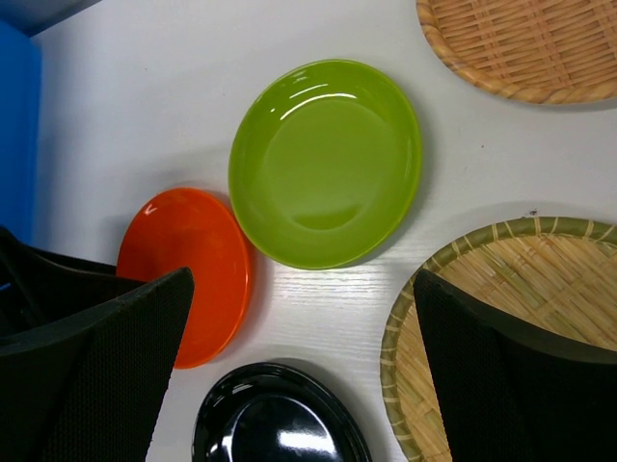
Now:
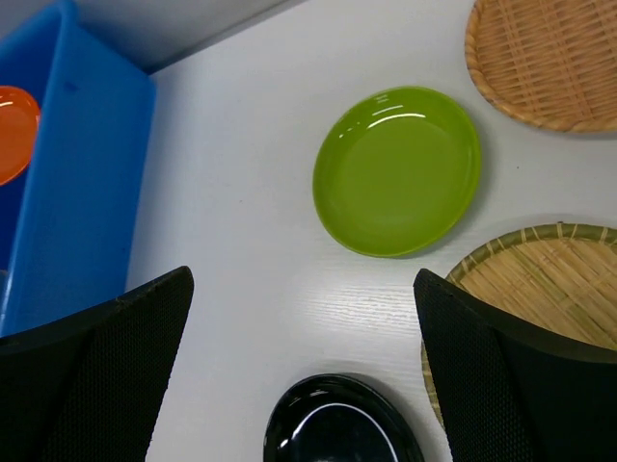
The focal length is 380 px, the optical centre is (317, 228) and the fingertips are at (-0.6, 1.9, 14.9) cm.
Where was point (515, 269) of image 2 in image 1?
[485, 271]
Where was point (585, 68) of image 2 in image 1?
[559, 23]
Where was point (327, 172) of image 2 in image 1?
[243, 171]
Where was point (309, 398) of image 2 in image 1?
[235, 395]
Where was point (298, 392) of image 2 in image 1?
[223, 389]
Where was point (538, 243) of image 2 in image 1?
[512, 240]
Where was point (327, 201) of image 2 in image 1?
[246, 206]
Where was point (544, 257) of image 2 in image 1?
[519, 257]
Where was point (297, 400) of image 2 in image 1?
[221, 399]
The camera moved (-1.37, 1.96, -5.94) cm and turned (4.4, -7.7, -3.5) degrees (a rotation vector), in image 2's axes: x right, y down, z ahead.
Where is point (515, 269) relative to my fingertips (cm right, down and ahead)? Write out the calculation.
Same point in image 1: (485, 271)
Lens distortion: small
Corrected for the turn = (485, 271) rotated by (-4.4, 7.7, 3.5) degrees = (549, 318)
Shift in y = 318 - 269 = 49 px
Pixels from centre = 318 - 228 = 90 px
Depth = (focal length · move down - pixels from centre · move ahead) / shift = (380 · 1.96 - 90 · (-5.94)) / 49 = (744.8 - (-534.6)) / 49 = 1279.4 / 49 = 26.1 cm
Right of the camera ≈ 13.8 cm
Down from the camera ≈ 2.8 cm
From the fingertips = (right, down, depth) - fingertips = (13.8, 2.8, 26.1) - (-0.6, 1.9, 14.9) = (14.4, 0.9, 11.2) cm
Between the fingers? no
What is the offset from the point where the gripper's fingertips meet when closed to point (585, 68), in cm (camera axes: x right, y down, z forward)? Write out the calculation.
Same point in image 1: (559, 23)
Lens distortion: small
Corrected for the turn = (559, 23) rotated by (-4.4, 7.7, 3.5) degrees = (639, 58)
Shift in x = 639 - 585 = 54 px
Pixels from centre = 639 - 317 = 322 px
Depth = (focal length · move right - pixels from centre · move ahead) / shift = (380 · (-1.37) - 322 · (-5.94)) / 54 = (-520.6 - (-1912.68)) / 54 = 1392.08 / 54 = 25.8 cm
Right of the camera ≈ 18.6 cm
Down from the camera ≈ -11.0 cm
From the fingertips = (right, down, depth) - fingertips = (18.6, -11.0, 25.8) - (-0.6, 1.9, 14.9) = (19.2, -12.9, 10.9) cm
Between the fingers? no
